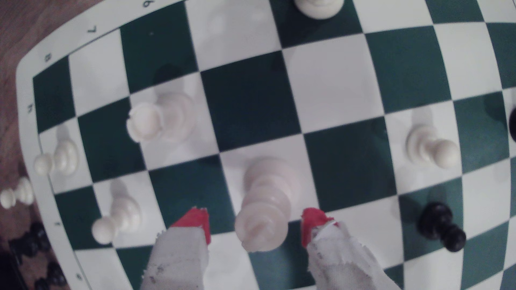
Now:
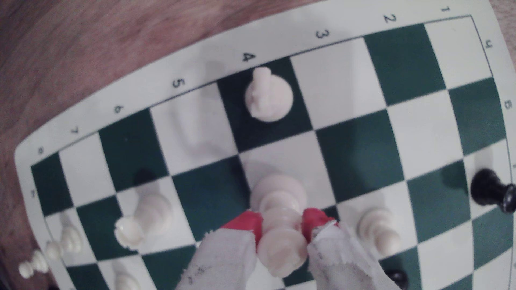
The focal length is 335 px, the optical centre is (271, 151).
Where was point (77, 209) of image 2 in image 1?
[79, 118]
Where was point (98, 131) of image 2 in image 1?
[120, 27]
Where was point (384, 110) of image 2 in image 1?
[431, 27]
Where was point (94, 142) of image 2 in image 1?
[113, 39]
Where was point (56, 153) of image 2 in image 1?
[66, 57]
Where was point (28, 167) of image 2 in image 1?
[30, 79]
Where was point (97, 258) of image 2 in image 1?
[93, 180]
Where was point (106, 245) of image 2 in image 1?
[107, 158]
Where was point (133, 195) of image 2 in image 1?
[150, 96]
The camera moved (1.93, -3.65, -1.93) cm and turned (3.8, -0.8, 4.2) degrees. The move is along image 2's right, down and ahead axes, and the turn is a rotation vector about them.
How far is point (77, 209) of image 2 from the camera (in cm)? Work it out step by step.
In image 1: (79, 118)
Lens distortion: too large to triangulate
Depth ~ 17.1 cm
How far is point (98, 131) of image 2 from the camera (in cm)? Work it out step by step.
In image 1: (120, 27)
Lens distortion: too large to triangulate
Depth ~ 16.6 cm
